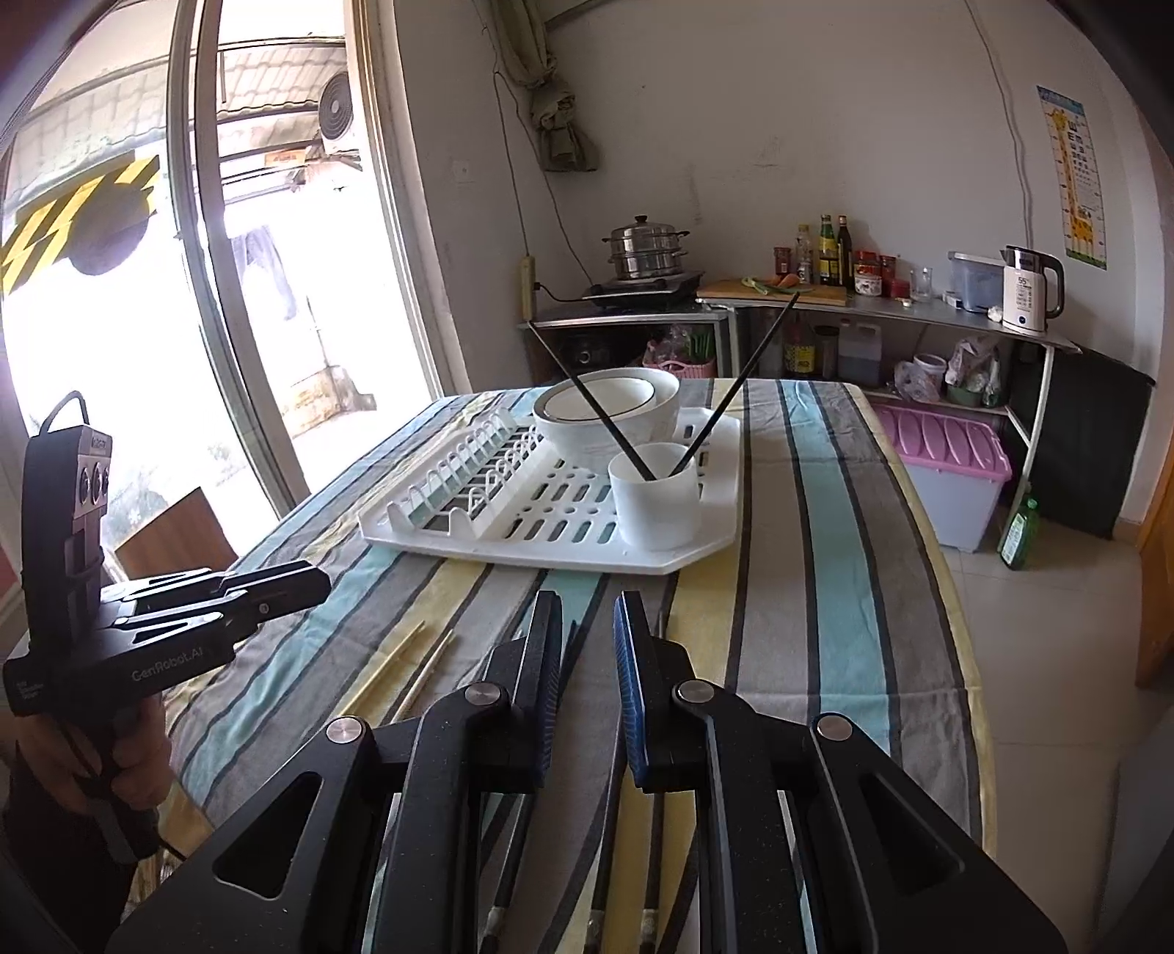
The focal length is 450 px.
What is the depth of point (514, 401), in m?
0.731
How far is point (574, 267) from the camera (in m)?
1.696
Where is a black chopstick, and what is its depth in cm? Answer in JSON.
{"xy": [642, 468], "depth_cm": 35.6}
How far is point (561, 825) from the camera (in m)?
0.185
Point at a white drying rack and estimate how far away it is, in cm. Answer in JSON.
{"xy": [491, 511], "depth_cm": 42.4}
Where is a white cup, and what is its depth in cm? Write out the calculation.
Location: (658, 514)
Edge pixels: (614, 502), (699, 490)
Span in pixels = √((699 - 614)² + (502 - 490)²) = 86 px
True span ≈ 6.3 cm
Depth = focal length · true span / span in pixels = 450 · 6.3 / 86 = 33.0 cm
